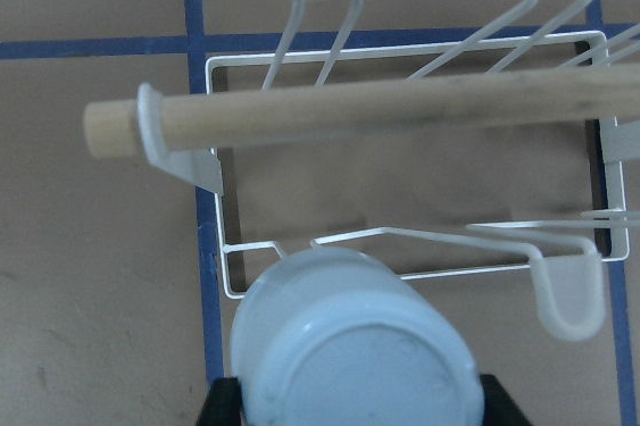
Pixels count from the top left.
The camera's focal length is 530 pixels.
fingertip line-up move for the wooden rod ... Left 1 inch and up 3 inches
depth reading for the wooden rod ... 5 inches
